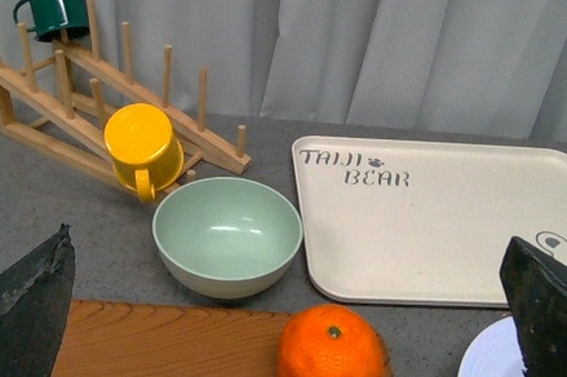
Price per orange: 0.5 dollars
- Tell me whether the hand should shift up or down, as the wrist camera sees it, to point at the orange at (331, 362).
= down
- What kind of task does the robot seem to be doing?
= Handling dishes or items on a table
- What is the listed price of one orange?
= 0.5 dollars
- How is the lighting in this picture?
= Fairly even, indoor lighting
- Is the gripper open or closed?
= Open
